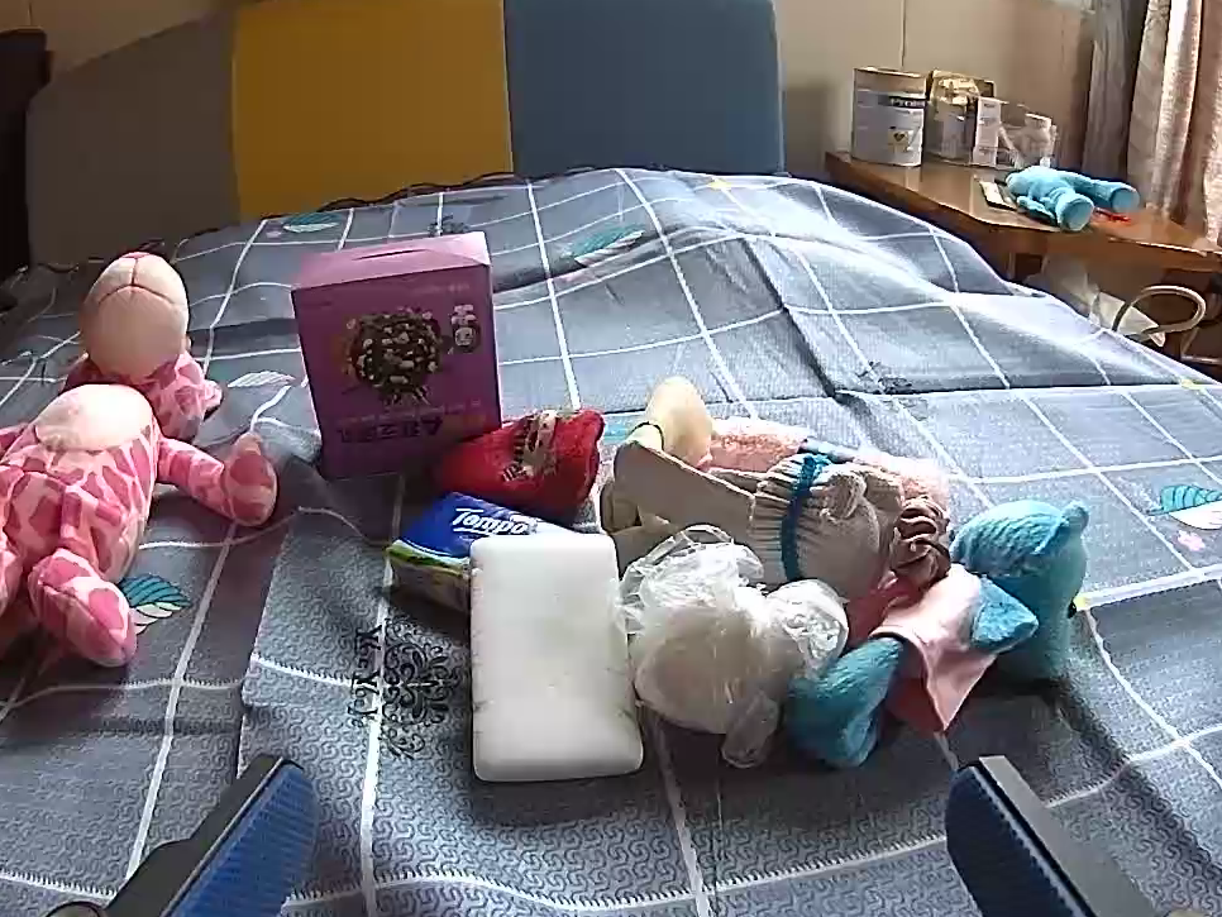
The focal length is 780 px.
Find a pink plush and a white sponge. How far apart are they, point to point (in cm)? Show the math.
Pink plush: pixel (44, 550), depth ≈ 28.5 cm
White sponge: pixel (550, 676), depth ≈ 26.6 cm
Offset across the image ≈ 24.5 cm
Depth offset = 28.5 − 26.6 = 1.9 cm
Total distance = √(offset across the image² + depth offset²) = √(24.5² + 1.9²) = 24.6 cm
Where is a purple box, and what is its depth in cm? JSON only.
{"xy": [395, 321], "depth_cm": 36.7}
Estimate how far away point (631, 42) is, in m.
0.877
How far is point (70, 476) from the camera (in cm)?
29.2
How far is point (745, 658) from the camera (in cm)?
25.1
